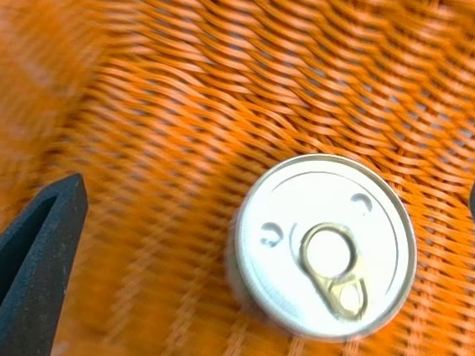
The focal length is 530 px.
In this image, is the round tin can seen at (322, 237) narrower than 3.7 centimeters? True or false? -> False
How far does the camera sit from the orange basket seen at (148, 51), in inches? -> ~9.3 inches
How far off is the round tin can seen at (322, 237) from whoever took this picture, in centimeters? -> ~19.0 centimeters
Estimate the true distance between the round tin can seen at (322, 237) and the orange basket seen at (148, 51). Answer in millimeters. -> ~116 millimeters
